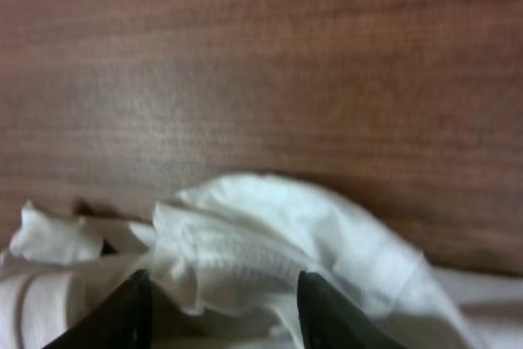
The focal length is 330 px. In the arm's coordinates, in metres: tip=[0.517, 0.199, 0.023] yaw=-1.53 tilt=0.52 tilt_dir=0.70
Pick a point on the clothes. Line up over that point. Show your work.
Clothes: pixel (245, 236)
Spot straight below the gripper: (241, 274)
Offset right in the image ≈ -0.001 m
Offset up in the image ≈ 0.011 m
Image right, in the arm's axes = (cos(yaw), sin(yaw)) = (cos(-1.53), sin(-1.53)) = (0.041, -0.999)
Image up, in the arm's axes = (-sin(yaw), cos(yaw)) = (0.999, 0.041)
Move = offset right · image right + offset up · image up = -0.001 · (0.041, -0.999) + 0.011 · (0.999, 0.041) = (0.011, 0.001) m
Goal = tip + move = (0.517, 0.199) + (0.011, 0.001) = (0.528, 0.200) m
Length of the move = √(0.011² + 0.001²) = 0.011 m
Lined up to begin with (within 0.02 m)? 0.011 < 0.02, so yes
